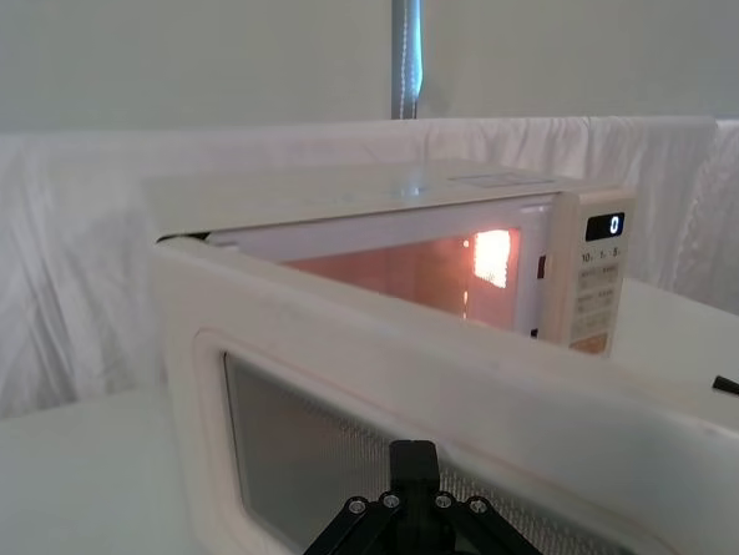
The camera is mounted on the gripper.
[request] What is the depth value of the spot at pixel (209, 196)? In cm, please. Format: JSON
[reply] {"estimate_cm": 43.0}
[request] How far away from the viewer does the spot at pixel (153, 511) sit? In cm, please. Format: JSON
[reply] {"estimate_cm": 42.9}
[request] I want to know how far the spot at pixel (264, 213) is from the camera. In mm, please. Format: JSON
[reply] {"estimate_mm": 363}
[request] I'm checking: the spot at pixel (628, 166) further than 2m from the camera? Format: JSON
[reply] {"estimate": false}
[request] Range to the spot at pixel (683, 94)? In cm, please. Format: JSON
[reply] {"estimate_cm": 128.3}
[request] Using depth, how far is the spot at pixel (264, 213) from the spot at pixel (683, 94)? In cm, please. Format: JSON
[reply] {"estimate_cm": 137.0}
